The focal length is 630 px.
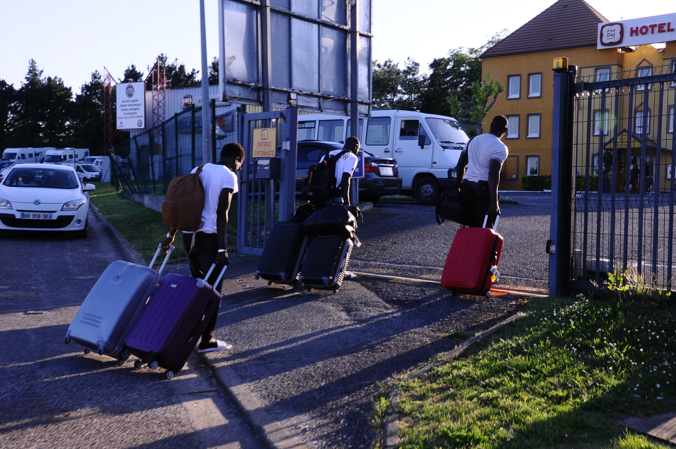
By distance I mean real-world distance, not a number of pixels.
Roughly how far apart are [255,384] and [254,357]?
2.00 feet

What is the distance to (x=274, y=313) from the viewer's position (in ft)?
20.8

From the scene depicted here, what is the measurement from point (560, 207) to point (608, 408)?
3079mm

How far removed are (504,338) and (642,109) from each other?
8.39ft

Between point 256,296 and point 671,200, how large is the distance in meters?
4.32

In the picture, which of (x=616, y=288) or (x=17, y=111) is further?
(x=17, y=111)

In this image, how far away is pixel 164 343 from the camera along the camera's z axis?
4.37 m

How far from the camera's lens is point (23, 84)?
74.2m

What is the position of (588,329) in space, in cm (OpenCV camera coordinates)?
(198, 83, 498)

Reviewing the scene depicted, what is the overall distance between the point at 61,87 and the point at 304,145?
229 feet

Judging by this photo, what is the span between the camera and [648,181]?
571 cm

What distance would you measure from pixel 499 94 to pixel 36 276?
37641 mm

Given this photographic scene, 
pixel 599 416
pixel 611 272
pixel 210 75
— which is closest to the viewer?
pixel 599 416

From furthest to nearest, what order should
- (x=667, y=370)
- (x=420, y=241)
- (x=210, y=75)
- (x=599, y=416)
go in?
1. (x=210, y=75)
2. (x=420, y=241)
3. (x=667, y=370)
4. (x=599, y=416)

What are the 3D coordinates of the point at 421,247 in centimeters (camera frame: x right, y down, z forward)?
(132, 36, 993)

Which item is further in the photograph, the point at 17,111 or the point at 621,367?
the point at 17,111

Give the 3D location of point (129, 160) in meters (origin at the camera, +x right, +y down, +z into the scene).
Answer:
(-7.97, -2.42, 24.05)

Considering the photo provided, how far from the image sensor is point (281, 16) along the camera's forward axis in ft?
33.4

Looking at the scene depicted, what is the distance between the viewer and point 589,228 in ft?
21.1

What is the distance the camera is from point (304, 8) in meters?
10.5

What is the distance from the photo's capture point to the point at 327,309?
21.2ft

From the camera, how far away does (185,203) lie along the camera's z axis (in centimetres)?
479

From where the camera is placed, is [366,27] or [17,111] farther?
[17,111]
